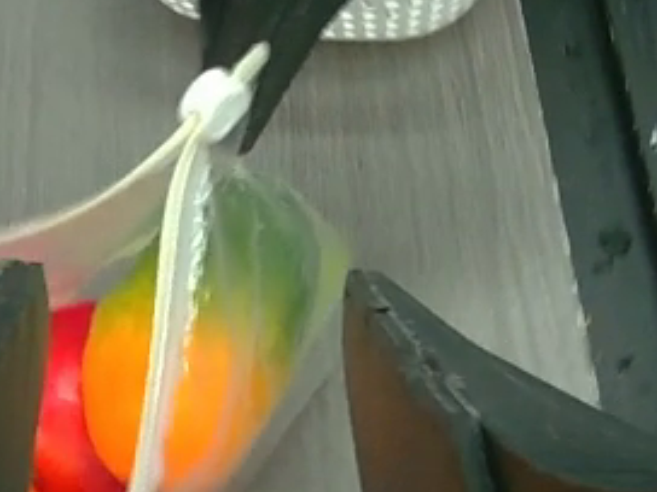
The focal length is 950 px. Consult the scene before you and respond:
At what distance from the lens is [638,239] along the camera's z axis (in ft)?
1.56

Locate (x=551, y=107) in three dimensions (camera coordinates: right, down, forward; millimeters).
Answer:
(115, -73, 505)

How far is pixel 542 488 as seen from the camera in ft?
0.23

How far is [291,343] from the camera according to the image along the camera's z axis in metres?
0.29

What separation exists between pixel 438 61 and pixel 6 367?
423 millimetres

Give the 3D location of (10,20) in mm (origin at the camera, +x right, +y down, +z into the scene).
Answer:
(-196, -139, 559)

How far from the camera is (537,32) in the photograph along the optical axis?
1.708 ft

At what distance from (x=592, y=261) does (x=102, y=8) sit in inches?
12.28

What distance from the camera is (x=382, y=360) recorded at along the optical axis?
0.395ft

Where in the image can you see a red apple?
(71, 413)

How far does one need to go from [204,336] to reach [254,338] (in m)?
0.02

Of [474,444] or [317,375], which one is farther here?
[317,375]

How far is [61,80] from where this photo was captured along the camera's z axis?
53.9 cm

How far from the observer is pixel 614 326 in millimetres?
463

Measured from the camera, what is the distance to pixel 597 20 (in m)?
0.52

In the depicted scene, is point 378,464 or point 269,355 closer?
point 378,464

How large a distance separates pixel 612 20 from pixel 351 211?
172 millimetres

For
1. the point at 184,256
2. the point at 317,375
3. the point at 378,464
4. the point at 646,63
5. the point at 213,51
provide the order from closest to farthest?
the point at 378,464, the point at 184,256, the point at 213,51, the point at 317,375, the point at 646,63
